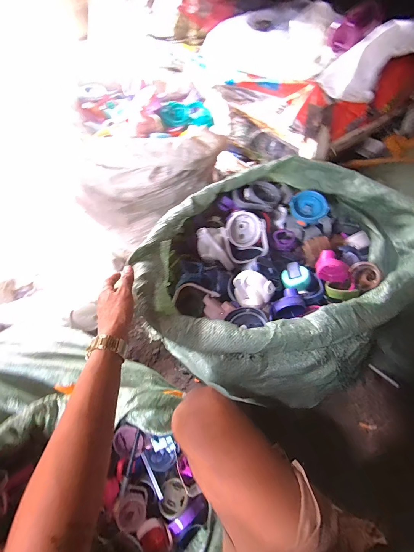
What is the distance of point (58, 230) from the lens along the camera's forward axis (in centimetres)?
119.1

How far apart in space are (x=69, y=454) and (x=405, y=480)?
926 millimetres

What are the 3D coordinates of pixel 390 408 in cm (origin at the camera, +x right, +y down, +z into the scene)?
(56.3, 40.6, 81.7)

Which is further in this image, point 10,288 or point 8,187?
point 8,187

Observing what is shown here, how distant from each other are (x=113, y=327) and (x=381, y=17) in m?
1.134

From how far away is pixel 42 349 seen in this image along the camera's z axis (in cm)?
70.5

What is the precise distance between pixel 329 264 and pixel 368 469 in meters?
0.644

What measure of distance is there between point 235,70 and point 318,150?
0.464 metres

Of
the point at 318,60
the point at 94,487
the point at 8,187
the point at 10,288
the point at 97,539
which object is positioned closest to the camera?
the point at 94,487

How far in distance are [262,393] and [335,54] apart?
2.973 ft

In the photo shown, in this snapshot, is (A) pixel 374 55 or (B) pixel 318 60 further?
(B) pixel 318 60

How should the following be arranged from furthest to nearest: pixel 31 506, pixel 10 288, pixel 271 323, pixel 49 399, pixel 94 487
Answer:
pixel 10 288 → pixel 49 399 → pixel 271 323 → pixel 94 487 → pixel 31 506

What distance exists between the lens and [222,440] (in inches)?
16.20

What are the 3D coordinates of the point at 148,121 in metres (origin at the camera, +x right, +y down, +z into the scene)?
(-0.175, -0.463, 0.795)

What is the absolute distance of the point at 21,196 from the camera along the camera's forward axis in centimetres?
157.9

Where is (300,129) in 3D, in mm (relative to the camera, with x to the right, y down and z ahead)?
(279, -435, 791)

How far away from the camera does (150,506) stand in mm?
678

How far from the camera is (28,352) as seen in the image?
2.255 feet

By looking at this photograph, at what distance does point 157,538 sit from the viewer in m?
0.698

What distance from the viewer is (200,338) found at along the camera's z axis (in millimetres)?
491

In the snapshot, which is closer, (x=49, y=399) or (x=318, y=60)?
(x=49, y=399)

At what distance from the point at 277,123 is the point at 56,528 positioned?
1.001 m

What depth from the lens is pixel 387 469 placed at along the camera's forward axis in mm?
763
